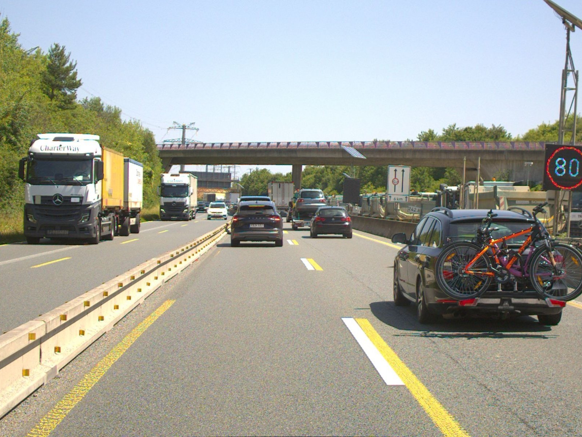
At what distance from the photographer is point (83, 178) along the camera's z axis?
44409mm

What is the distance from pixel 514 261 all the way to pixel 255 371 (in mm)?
3917

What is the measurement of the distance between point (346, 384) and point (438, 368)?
1490 millimetres

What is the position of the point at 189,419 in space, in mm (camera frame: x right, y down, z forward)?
(-709, 1395, 8710)

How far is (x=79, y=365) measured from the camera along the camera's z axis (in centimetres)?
1129

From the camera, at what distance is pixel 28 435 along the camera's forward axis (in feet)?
26.3

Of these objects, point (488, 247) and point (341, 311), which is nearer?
point (488, 247)

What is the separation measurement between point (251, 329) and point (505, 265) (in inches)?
125

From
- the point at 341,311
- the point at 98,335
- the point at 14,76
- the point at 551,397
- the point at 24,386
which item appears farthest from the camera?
the point at 14,76

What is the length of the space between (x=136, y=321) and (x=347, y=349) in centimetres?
359

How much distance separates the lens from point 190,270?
2624cm

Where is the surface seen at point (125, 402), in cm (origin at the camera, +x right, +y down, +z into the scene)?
(-125, 138, 942)

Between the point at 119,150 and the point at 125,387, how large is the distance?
122ft

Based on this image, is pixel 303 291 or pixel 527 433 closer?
pixel 527 433

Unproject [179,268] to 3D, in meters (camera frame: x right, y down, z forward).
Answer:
(-2.16, 0.96, 24.18)

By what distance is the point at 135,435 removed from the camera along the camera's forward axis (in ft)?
26.5

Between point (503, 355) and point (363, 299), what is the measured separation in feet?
22.5

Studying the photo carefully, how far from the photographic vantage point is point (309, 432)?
27.0 ft

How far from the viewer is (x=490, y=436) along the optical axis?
26.7 feet

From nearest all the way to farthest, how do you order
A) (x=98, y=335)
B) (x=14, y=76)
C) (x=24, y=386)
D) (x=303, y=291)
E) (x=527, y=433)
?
(x=527, y=433)
(x=24, y=386)
(x=98, y=335)
(x=303, y=291)
(x=14, y=76)

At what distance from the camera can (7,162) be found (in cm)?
5723

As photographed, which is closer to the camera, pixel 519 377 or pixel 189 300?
pixel 519 377

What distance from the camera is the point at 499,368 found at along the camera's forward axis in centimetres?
1147
